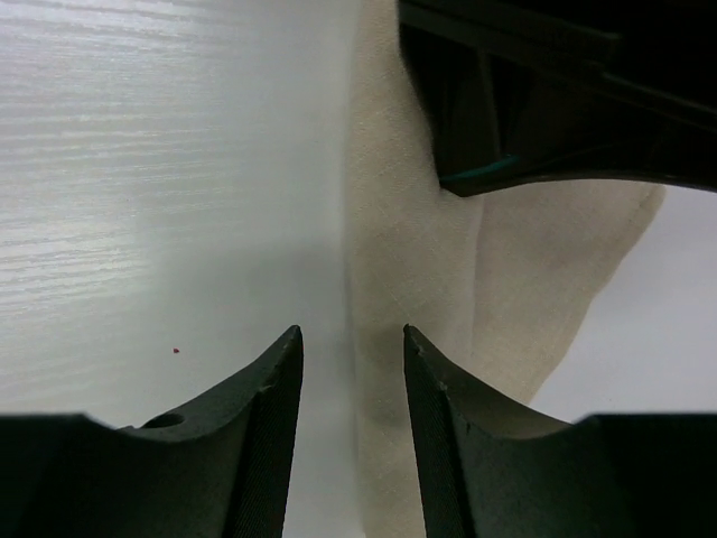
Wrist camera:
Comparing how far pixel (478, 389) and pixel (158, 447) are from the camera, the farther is pixel (478, 389).
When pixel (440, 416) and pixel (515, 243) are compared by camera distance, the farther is pixel (515, 243).
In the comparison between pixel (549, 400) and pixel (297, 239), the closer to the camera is pixel (297, 239).
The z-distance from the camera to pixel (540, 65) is 8 cm.
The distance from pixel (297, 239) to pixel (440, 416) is 9 cm.
